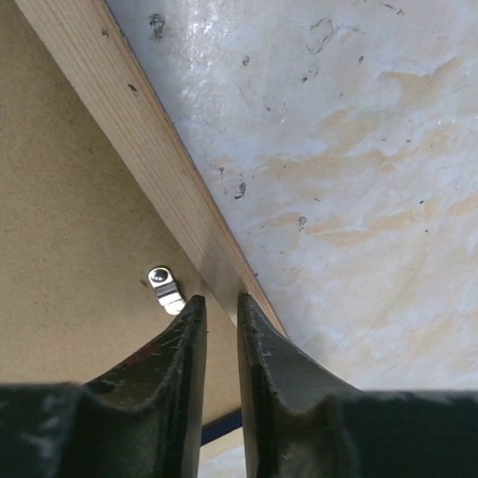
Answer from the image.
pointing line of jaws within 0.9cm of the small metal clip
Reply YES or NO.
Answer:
NO
